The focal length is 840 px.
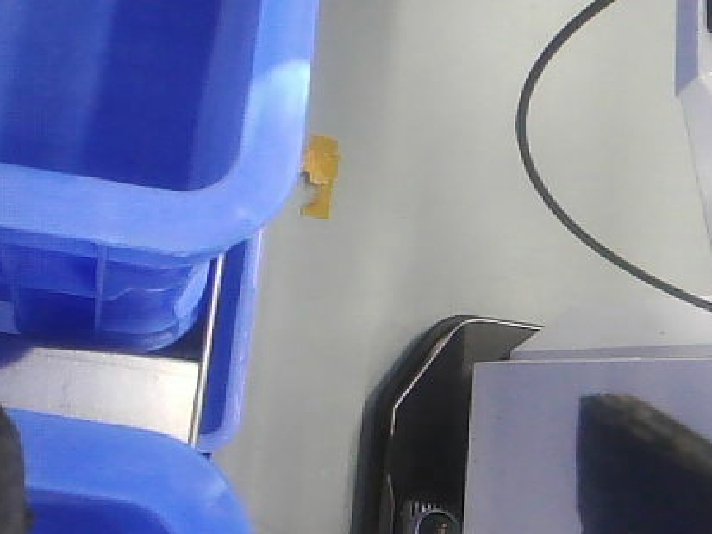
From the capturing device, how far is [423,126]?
1.241 meters

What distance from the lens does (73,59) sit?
1.189 feet

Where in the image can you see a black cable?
[566, 217]

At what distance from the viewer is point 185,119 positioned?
36.8cm

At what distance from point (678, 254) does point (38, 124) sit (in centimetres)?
108.8

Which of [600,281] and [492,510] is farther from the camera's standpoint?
[600,281]

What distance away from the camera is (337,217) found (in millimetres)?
1182

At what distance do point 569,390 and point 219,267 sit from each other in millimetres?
518

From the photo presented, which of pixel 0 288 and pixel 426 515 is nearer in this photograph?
pixel 0 288

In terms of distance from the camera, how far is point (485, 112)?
4.141 feet

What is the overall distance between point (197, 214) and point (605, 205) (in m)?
1.140

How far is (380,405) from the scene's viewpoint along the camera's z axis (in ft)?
3.525

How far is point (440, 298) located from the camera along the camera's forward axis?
1171 millimetres

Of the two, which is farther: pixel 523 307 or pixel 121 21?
pixel 523 307

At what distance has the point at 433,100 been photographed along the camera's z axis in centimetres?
125.5

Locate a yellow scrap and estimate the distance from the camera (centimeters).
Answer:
[321, 174], 119.7 centimeters

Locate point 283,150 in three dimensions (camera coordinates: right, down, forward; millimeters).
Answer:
(-17, -28, 203)

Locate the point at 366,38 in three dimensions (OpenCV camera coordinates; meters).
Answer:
(0.015, -0.342, 1.270)

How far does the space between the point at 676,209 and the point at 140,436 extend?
1218mm
